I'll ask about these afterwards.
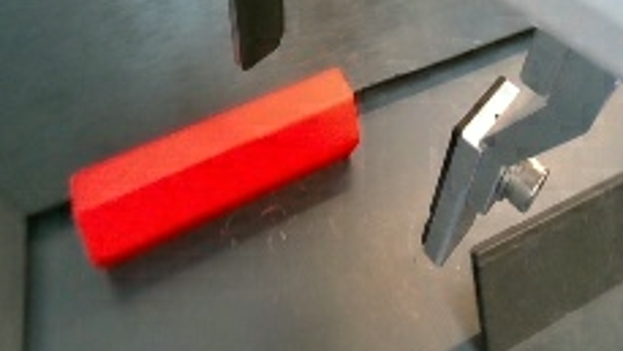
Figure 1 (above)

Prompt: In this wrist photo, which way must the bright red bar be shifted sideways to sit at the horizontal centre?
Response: right

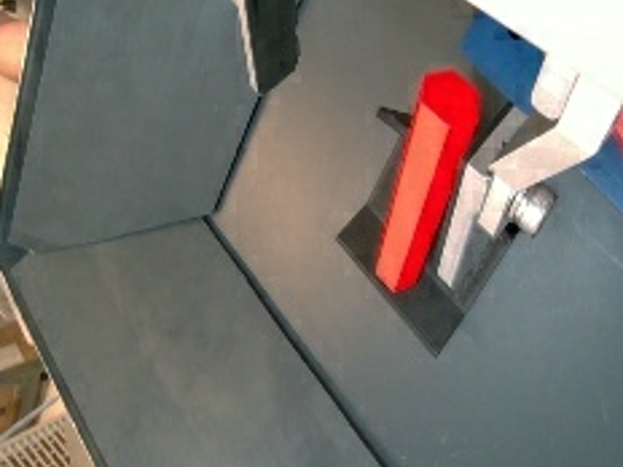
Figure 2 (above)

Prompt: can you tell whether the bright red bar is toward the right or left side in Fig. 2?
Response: right

